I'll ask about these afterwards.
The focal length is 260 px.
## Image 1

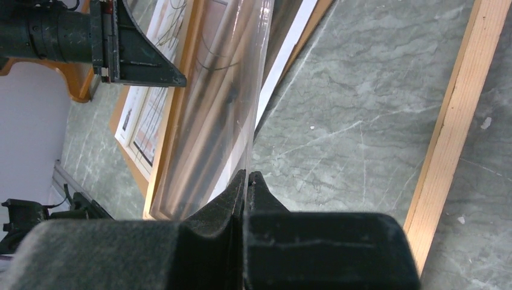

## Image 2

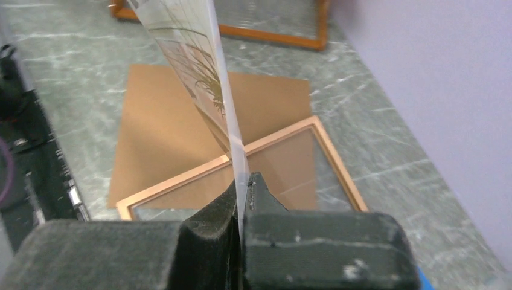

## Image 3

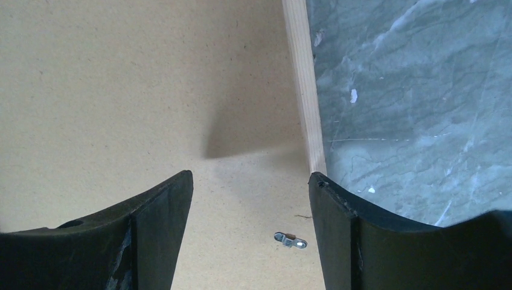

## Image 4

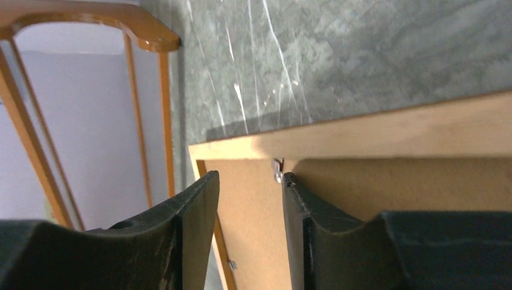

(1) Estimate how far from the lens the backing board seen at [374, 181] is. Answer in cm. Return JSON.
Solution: {"answer_cm": 11.1}
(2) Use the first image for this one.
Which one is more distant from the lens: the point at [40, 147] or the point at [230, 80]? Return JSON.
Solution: {"answer": "point at [40, 147]"}
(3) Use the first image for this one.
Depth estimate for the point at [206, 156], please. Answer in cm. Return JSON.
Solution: {"answer_cm": 33.7}
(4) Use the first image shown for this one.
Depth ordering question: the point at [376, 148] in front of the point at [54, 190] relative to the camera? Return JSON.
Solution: {"answer": true}
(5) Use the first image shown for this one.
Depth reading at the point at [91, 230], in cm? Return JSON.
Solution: {"answer_cm": 3.3}
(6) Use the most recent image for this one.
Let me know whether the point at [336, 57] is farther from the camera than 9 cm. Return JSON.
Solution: {"answer": true}
